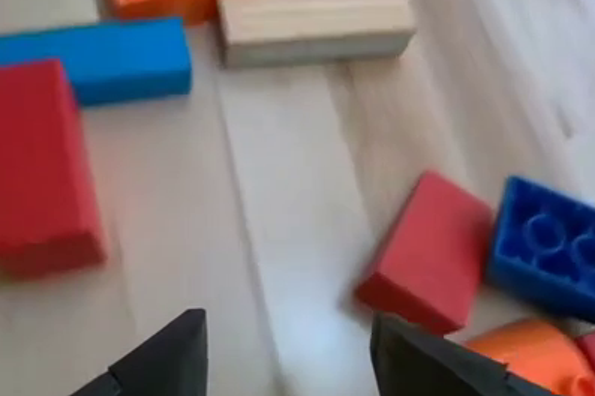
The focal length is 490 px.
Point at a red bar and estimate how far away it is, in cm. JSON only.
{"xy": [35, 197], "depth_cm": 13.5}
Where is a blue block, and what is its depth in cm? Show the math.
Pixel: (567, 254)
Opposite edges: (547, 309), (588, 206)
Size in pixels = √((588 − 547)² + (309 − 206)²) = 111 px
Physical size ≈ 3.6 cm
Depth = focal length × physical size ÷ size in pixels = 490 × 3.6 ÷ 111 = 15.9 cm
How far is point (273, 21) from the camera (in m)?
0.182
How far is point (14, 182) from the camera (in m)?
0.136
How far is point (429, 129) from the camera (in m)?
0.190
